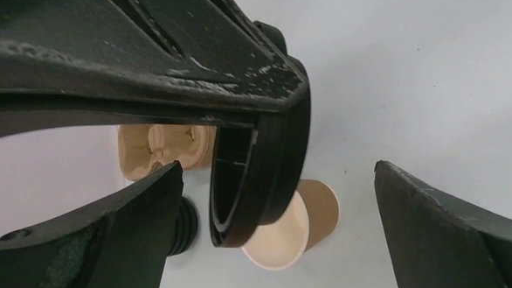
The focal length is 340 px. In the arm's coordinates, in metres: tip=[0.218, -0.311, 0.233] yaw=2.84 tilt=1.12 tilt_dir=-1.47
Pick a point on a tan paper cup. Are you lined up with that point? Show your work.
Tan paper cup: pixel (277, 244)
Where the gripper would land, going straight down: (424, 166)
Error right in the image ≈ -0.131 m
Error up in the image ≈ -0.080 m
Image right, in the arm's axes = (cos(yaw), sin(yaw)) = (cos(2.84), sin(2.84)) = (-0.955, 0.297)
Image up, in the arm's axes = (-sin(yaw), cos(yaw)) = (-0.297, -0.955)
Move = error right × image right + error up × image up = -0.131 × (-0.955, 0.297) + (-0.080) × (-0.297, -0.955) = (0.149, 0.037) m
Target = tip + move = (0.218, -0.311) + (0.149, 0.037) = (0.367, -0.274) m
Length of the move = √(0.149² + 0.037²) = 0.154 m
Lined up (within 0.02 m)? 0.154 ≥ 0.02, so no
